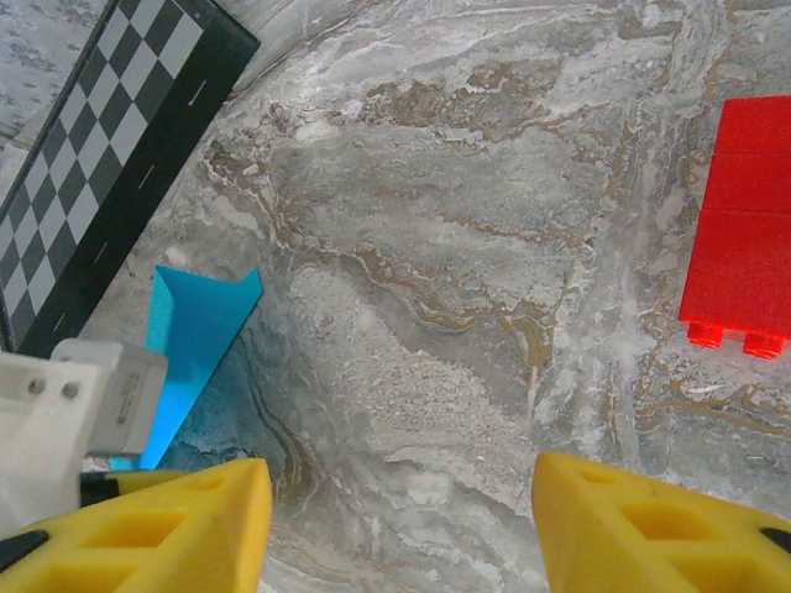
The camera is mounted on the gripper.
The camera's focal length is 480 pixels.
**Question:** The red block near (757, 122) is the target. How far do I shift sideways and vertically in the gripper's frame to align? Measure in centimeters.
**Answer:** 11.5 cm right, then 5.7 cm up

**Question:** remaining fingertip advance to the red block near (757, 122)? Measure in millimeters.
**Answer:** 93 mm

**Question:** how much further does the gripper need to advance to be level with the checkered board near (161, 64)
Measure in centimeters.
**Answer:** 33.9 cm

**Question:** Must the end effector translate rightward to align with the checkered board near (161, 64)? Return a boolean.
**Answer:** false

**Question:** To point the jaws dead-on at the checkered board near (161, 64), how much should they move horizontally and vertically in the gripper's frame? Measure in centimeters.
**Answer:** 18.1 cm left, then 7.7 cm up

